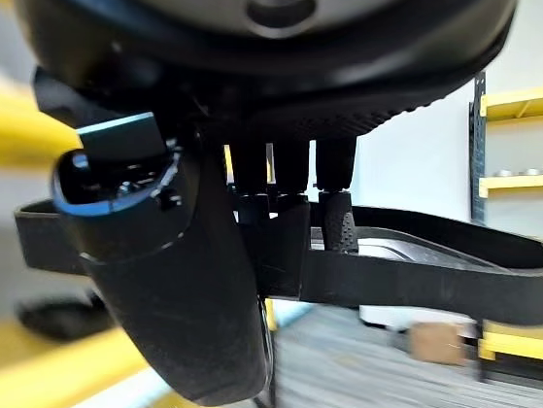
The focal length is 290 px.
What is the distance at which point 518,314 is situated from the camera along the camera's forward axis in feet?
0.313

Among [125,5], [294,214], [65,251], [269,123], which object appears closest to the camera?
[125,5]

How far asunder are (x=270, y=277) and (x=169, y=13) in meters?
0.072

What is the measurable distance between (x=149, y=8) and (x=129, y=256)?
0.141 ft

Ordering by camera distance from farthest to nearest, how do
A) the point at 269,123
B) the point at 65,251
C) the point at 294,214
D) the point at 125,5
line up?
1. the point at 65,251
2. the point at 294,214
3. the point at 269,123
4. the point at 125,5

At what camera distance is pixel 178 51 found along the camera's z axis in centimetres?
4.8

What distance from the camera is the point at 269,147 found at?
5.54 inches

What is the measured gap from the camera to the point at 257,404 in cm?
80.7

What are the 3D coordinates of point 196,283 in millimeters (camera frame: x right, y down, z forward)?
(-17, 17, 63)

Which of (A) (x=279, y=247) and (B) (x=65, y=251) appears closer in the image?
(A) (x=279, y=247)

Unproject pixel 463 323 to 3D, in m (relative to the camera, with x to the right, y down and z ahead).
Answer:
(0.907, 0.567, 1.399)

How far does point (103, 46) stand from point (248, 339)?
0.238 feet

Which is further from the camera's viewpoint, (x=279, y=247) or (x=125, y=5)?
(x=279, y=247)

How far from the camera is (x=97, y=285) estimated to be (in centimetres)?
6.0

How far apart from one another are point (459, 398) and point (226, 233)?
1537 mm

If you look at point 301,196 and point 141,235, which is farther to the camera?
point 301,196

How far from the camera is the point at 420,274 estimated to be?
0.299ft

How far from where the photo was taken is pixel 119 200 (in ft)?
0.176

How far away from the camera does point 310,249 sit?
94mm

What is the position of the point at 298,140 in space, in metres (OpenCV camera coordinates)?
(0.007, -0.017, 0.078)

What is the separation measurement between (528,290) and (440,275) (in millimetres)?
30

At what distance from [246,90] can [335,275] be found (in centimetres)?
6.4

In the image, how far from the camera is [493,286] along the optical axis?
3.67 inches
